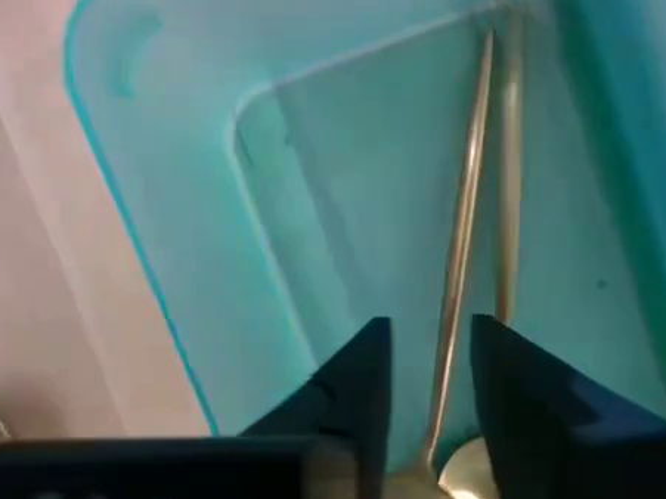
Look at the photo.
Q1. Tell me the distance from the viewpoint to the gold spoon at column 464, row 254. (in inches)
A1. 6.2 in.

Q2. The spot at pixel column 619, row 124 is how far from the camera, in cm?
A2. 13.8 cm.

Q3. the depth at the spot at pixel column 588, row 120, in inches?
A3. That's 5.8 in.

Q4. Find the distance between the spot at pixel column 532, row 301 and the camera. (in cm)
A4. I'd say 15.3 cm.

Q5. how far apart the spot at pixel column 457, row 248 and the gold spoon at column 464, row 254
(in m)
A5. That's roughly 0.003 m.

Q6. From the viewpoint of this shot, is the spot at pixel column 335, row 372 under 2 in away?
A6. No.

